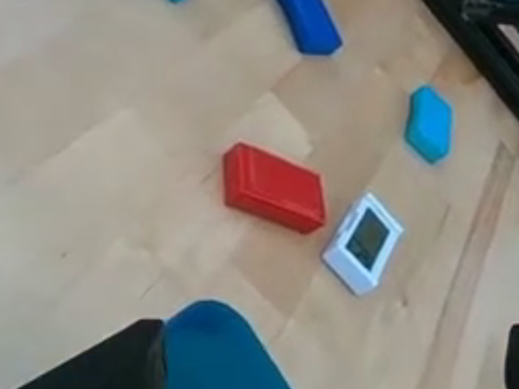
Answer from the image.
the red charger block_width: 3.6 cm
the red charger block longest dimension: 6.4 cm
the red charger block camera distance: 37.1 cm
